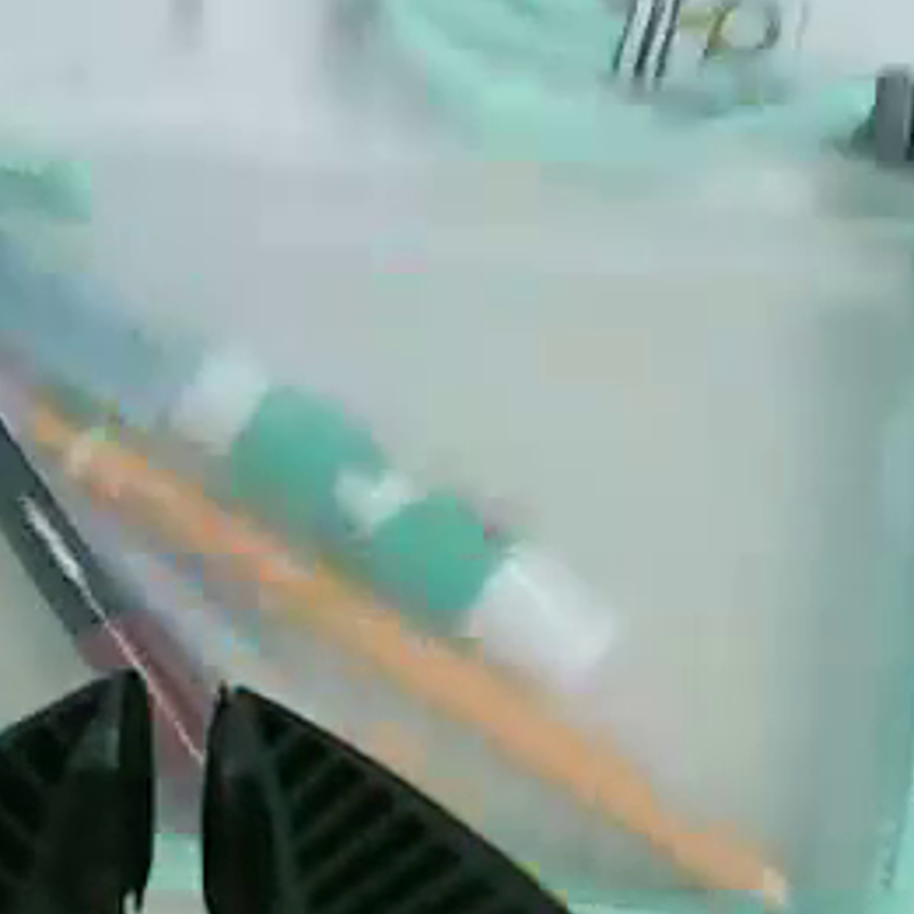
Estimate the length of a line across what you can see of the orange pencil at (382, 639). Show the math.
Physical size ≈ 15.9 cm
Endpoints: (28, 413), (786, 898)
Apparent size = √((786 - 28)² + (898 - 413)²) = 900 px
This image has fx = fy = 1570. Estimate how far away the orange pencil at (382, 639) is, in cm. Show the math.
Depth = focal length × physical size / apparent size = 1570 × 15.9 / 900 = 27.7 cm
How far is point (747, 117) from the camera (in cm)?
28.0
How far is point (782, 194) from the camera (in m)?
0.28
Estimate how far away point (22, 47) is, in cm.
30.0
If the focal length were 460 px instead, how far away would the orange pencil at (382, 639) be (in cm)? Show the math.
Depth = focal length × physical size / apparent size = 460 × 15.9 / 900 = 8.1 cm
